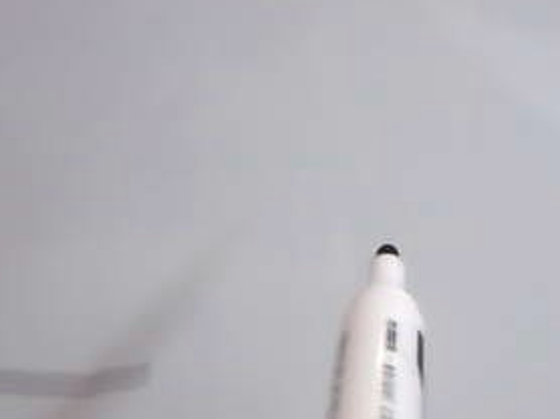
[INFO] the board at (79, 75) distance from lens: 29 centimeters
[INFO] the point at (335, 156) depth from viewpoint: 30 centimeters
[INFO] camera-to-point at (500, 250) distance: 31 centimeters
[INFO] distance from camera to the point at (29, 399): 33 centimeters
